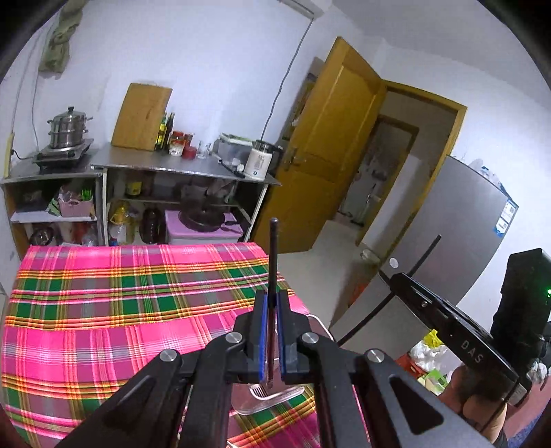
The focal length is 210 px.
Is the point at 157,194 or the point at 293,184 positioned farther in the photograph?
the point at 293,184

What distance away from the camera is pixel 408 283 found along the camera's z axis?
14.6cm

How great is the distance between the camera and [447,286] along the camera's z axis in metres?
0.768

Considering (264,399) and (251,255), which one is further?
(251,255)

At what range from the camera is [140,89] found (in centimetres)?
88.4

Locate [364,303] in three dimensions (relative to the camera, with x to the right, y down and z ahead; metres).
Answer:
(0.566, 0.382, 1.182)

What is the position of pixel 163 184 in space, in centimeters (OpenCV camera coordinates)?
(-76.3, -39.5, 129.2)

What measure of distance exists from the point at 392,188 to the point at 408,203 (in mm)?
337

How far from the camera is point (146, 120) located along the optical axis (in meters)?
1.015

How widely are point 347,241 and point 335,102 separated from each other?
214.6 centimetres

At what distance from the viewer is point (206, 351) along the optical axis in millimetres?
69

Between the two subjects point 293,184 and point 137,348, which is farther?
point 293,184

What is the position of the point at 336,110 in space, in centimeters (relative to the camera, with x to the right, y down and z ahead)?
(48.8, -99.8, 134.4)

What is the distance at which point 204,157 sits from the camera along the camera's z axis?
1345 millimetres

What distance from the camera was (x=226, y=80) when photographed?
116.1 cm

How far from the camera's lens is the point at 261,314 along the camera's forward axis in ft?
0.308

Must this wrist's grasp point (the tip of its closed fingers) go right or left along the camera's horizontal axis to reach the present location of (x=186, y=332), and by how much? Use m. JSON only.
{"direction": "left", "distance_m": 0.168}

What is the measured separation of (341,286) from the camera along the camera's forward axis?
2008 millimetres

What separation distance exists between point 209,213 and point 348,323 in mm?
1202

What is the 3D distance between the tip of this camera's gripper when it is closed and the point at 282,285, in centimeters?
46.8

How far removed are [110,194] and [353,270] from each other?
2.473 metres

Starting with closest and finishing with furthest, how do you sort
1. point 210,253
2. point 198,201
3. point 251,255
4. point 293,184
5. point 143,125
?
point 210,253
point 251,255
point 143,125
point 198,201
point 293,184

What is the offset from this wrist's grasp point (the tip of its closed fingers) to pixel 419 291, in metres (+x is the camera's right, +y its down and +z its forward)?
(0.119, 0.006, 0.007)

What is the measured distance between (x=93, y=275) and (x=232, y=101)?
1.452 meters

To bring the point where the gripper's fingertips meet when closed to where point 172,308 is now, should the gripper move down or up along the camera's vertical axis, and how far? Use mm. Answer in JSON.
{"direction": "down", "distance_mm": 104}

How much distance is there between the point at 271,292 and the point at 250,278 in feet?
1.518

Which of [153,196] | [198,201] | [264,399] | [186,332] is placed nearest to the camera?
[264,399]
